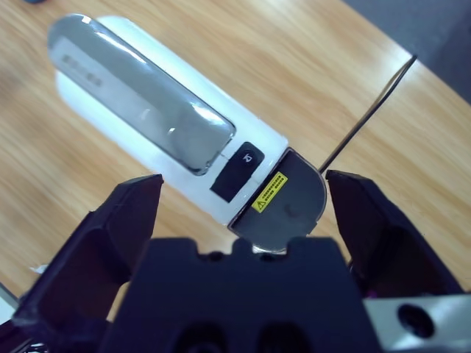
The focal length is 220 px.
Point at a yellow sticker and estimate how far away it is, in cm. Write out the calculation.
Location: (278, 180)
Endpoints: (255, 209), (283, 175)
Size in the image = sqrt((283 - 255)^2 + (209 - 175)^2) = 44 px
Actual size: about 4.5 cm
Depth = focal length * actual size / size in the image = 220 * 4.5 / 44 = 22.5 cm
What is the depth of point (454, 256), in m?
0.39
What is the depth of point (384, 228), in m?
0.08
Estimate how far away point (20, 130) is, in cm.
39.0
